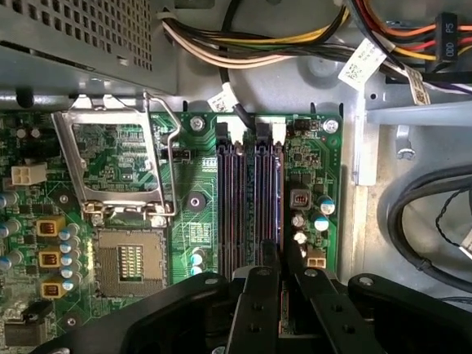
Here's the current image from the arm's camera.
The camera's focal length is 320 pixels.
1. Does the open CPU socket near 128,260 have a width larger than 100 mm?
Nope
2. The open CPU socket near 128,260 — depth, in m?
0.185 m
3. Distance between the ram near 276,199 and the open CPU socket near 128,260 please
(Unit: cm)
9.5 cm
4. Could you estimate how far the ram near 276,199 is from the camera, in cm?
16.3 cm
